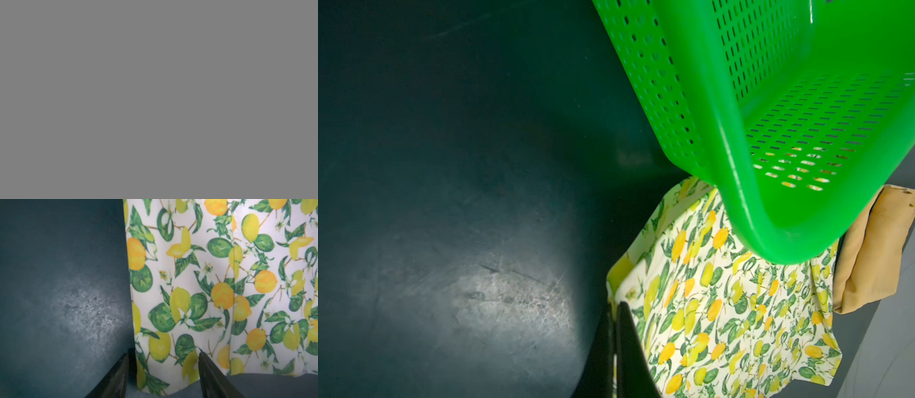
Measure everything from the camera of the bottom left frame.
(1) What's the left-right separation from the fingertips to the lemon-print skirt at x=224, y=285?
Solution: Roughly 2.4 in right.
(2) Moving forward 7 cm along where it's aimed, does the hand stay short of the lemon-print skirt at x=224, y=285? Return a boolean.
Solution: false
